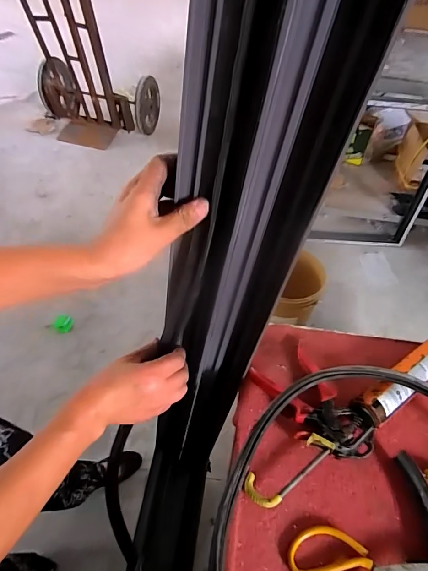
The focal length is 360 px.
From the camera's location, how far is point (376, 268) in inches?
78.38

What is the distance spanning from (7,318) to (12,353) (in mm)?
172

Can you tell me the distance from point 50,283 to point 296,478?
38.6 centimetres

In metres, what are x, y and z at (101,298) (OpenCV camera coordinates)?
(-0.520, 0.076, 1.735)

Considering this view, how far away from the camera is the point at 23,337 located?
1598 millimetres

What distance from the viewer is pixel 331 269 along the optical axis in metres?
1.981

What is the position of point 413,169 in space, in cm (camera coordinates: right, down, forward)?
(123.8, -69.9, 225.4)

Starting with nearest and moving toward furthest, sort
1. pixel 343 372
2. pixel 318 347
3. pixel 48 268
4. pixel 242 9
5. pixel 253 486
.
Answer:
pixel 242 9 → pixel 48 268 → pixel 253 486 → pixel 343 372 → pixel 318 347

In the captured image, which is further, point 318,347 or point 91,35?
point 91,35

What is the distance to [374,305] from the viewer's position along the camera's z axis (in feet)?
5.953

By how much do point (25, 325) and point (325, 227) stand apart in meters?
1.732

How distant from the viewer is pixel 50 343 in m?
1.597

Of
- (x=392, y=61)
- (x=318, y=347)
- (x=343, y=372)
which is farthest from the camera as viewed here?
(x=392, y=61)

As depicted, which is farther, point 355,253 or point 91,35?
point 91,35

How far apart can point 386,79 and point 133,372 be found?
173.6cm

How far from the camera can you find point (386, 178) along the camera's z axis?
2.303 metres

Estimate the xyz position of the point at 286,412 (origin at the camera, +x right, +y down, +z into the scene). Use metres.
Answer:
(0.113, 0.200, 0.540)

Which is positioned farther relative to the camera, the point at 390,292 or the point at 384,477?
the point at 390,292

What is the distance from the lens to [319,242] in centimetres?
210.8

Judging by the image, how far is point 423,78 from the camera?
5.312ft

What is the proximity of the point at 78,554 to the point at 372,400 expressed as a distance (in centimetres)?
106.9

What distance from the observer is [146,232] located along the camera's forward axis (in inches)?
13.28

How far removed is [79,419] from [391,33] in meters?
0.426
